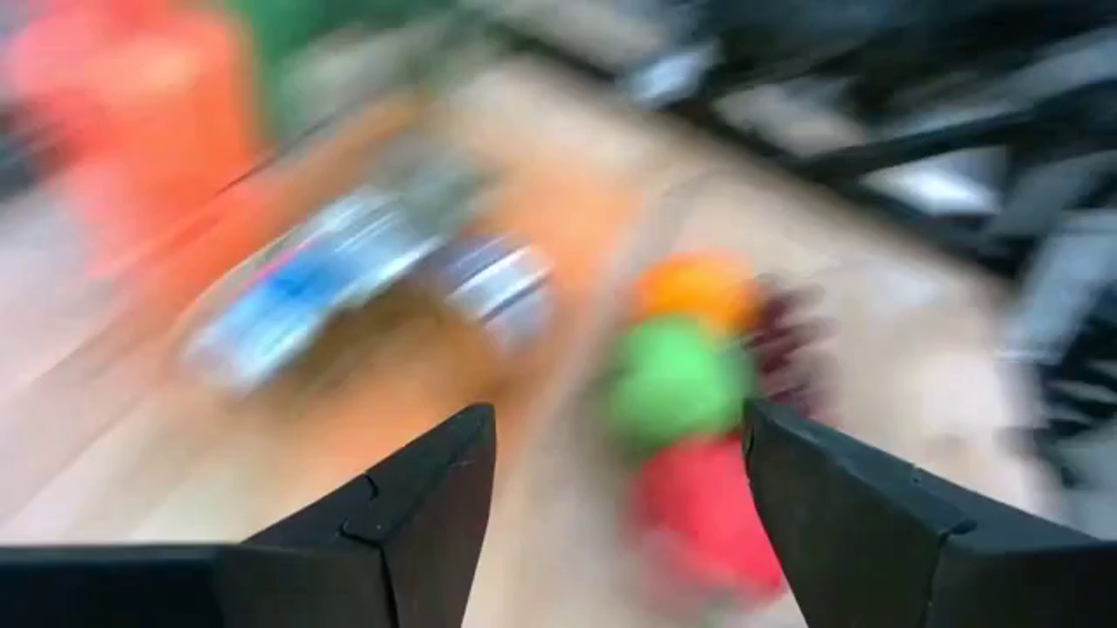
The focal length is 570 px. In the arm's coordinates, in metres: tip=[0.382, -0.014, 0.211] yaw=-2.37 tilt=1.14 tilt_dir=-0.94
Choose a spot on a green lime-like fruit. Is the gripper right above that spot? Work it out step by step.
Green lime-like fruit: pixel (681, 391)
Where the gripper would land: below the picture
Error right in the picture ≈ 0.096 m
Error up in the picture ≈ 0.122 m
Picture right, in the arm's axes = (cos(yaw), sin(yaw)) = (cos(-2.37), sin(-2.37)) = (-0.717, -0.697)
Picture up, in the arm's axes = (-sin(yaw), cos(yaw)) = (0.697, -0.717)
Move = error right × picture right + error up × picture up = 0.096 × (-0.717, -0.697) + 0.122 × (0.697, -0.717) = (0.016, -0.154) m
Target = tip + move = (0.382, -0.014) + (0.016, -0.154) = (0.398, -0.168) m
Distance to move = √(0.016² + (-0.154)²) = 0.155 m
Lined up (within 0.02 m)? 0.155 ≥ 0.02, so no
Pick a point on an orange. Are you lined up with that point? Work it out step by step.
Orange: pixel (700, 286)
Where the gripper would land: below the picture
Error right in the picture ≈ 0.121 m
Error up in the picture ≈ 0.209 m
Picture right, in the arm's axes = (cos(yaw), sin(yaw)) = (cos(-2.37), sin(-2.37)) = (-0.717, -0.697)
Picture up, in the arm's axes = (-sin(yaw), cos(yaw)) = (0.697, -0.717)
Move = error right × picture right + error up × picture up = 0.121 × (-0.717, -0.697) + 0.209 × (0.697, -0.717) = (0.059, -0.234) m
Target = tip + move = (0.382, -0.014) + (0.059, -0.234) = (0.441, -0.248) m
Distance to move = √(0.059² + (-0.234)²) = 0.241 m
Lined up (within 0.02 m)? 0.241 ≥ 0.02, so no
